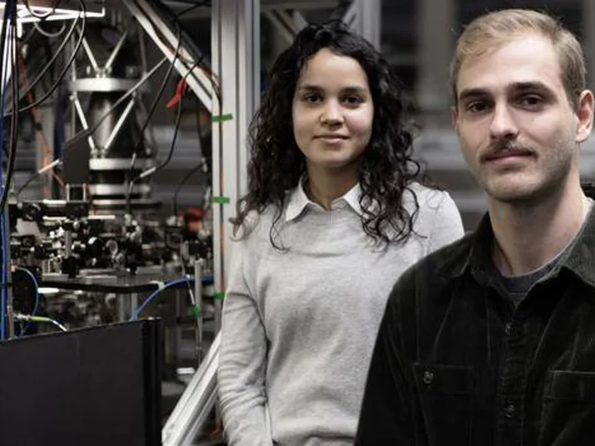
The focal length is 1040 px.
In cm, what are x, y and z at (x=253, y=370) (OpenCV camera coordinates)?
(-9, 30, 210)

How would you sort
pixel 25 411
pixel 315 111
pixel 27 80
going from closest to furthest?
pixel 25 411, pixel 315 111, pixel 27 80

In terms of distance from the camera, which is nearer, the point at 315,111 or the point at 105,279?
the point at 315,111

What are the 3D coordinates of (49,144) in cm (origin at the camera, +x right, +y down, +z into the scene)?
(-108, -34, 450)

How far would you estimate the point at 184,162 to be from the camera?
6263 mm

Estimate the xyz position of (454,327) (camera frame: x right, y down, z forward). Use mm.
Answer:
(216, 145, 1432)

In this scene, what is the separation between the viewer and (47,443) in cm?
121

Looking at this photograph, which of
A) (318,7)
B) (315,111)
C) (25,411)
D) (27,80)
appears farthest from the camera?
(27,80)

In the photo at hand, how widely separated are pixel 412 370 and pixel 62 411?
50 centimetres

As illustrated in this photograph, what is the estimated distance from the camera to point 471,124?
53.2 inches

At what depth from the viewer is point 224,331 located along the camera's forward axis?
7.00 feet

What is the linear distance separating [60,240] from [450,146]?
4.49ft

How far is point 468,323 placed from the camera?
1417 millimetres

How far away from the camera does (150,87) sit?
4.21 m

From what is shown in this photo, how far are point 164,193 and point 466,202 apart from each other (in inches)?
116

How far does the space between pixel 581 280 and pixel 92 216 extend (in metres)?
2.51

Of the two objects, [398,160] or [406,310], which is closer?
[406,310]

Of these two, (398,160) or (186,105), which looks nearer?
(398,160)

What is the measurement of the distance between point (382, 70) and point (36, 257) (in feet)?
5.53

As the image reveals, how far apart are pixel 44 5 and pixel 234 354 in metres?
1.07

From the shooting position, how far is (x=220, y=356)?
2146mm

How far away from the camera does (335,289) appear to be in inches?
77.5

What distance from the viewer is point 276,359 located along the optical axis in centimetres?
204
